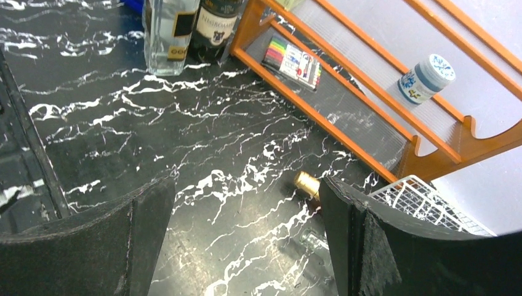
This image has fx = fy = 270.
> find the forward offset of the dark wine bottle from the fingertips along the gripper's pointing direction
(Unit: m)
about 0.388 m
> Lateral offset direction of the dark wine bottle relative to the TCP: left or right?
left
